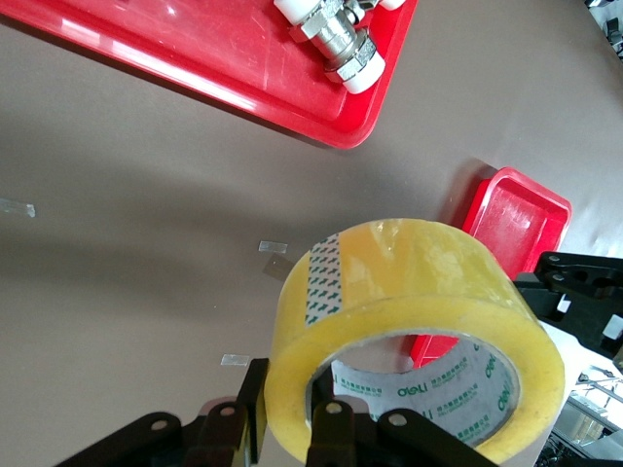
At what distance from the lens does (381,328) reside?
0.122 m

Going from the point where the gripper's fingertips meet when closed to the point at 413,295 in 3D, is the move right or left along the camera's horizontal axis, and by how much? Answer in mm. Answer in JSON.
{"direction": "right", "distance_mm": 41}

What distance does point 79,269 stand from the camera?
0.981 feet

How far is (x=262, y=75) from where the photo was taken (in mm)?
321

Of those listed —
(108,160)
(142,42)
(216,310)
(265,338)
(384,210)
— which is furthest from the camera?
(384,210)

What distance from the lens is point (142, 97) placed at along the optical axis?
0.283m

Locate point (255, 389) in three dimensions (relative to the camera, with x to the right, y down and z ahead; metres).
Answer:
(-0.021, 0.055, 0.135)

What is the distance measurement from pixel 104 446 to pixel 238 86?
0.270 meters

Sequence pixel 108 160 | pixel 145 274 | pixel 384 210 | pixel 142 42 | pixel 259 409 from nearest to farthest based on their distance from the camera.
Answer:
pixel 259 409 < pixel 142 42 < pixel 108 160 < pixel 145 274 < pixel 384 210

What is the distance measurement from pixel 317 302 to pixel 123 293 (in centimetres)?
25.5

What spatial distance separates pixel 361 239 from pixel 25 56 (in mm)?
255

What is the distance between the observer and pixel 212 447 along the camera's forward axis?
0.310 feet

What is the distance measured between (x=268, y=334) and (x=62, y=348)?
0.192 meters

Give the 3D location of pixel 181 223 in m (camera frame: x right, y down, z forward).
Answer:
(-0.116, -0.013, 0.329)

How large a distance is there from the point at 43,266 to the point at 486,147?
51.2 centimetres

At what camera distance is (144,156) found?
0.972 ft

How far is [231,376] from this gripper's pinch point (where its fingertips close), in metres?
0.275

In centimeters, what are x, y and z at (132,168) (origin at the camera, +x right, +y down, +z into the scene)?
(-14.3, -5.4, 29.5)

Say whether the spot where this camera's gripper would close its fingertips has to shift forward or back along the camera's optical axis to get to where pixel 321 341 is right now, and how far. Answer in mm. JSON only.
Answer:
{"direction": "back", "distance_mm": 40}

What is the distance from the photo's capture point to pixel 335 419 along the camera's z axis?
0.368 ft

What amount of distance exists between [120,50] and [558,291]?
0.344m

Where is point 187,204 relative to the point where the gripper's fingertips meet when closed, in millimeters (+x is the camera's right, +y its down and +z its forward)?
(-100, -91, 162)

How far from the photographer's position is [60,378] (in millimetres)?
319

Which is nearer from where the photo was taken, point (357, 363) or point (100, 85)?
point (100, 85)

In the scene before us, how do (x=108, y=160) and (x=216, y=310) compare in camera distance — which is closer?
(x=108, y=160)

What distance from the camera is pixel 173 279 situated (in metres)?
0.342

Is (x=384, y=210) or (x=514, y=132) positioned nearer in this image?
(x=384, y=210)
